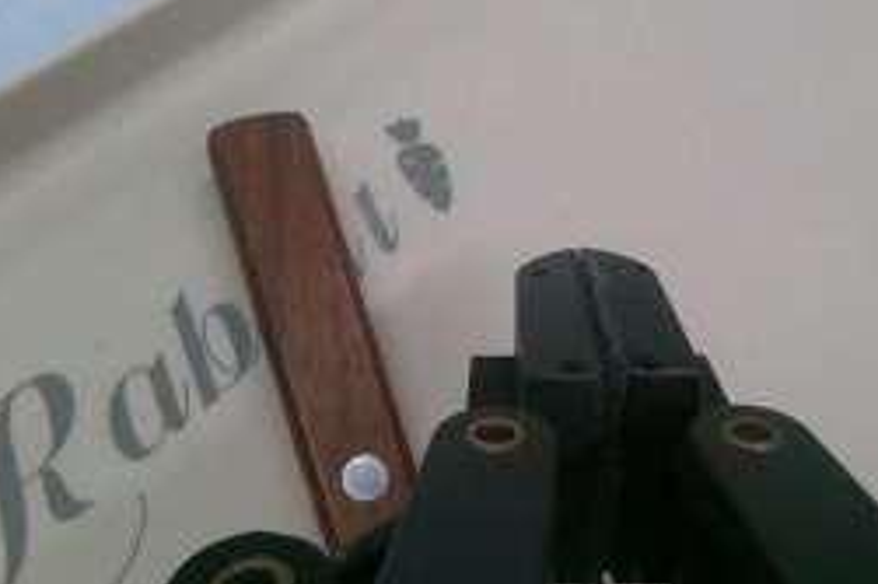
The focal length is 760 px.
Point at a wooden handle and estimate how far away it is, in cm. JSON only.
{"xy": [260, 148], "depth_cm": 12.1}
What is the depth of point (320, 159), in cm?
13.2
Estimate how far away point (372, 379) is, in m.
0.108
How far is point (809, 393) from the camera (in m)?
0.131
